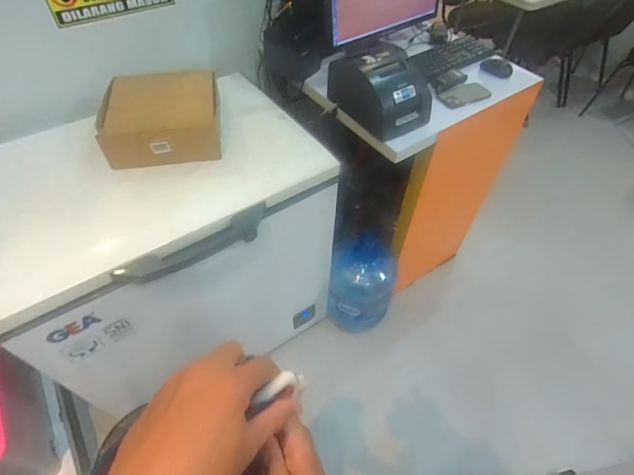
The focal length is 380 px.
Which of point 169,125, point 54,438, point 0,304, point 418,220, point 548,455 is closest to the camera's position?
point 0,304

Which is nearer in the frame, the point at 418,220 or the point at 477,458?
the point at 477,458

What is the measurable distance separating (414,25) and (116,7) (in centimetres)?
93.5

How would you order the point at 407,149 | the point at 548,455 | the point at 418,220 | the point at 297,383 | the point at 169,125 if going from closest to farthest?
1. the point at 297,383
2. the point at 169,125
3. the point at 407,149
4. the point at 548,455
5. the point at 418,220

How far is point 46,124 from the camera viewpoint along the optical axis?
1179 millimetres

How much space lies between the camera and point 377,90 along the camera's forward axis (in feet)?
2.98

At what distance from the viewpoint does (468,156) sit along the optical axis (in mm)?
1658

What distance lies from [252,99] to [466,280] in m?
1.20

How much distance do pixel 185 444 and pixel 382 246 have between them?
4.016 ft

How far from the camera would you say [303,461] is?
1.080ft

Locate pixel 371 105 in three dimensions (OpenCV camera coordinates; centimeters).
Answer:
(13.4, -32.6, 93.1)

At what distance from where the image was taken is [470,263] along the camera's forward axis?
1738 mm

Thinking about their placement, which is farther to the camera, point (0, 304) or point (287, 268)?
point (287, 268)

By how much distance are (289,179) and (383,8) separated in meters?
0.70

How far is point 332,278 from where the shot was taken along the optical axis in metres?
1.47

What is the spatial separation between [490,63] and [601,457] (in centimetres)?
131.4

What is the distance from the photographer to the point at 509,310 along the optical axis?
1.49 m

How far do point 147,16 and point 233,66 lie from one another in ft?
0.97

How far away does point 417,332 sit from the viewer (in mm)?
1585

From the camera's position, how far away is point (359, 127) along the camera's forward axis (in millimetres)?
1029

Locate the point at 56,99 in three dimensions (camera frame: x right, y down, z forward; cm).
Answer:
(-81.3, -43.0, 117.6)

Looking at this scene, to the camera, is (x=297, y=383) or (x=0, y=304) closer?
(x=297, y=383)

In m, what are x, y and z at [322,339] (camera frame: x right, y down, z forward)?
(0.025, 0.425, 1.573)
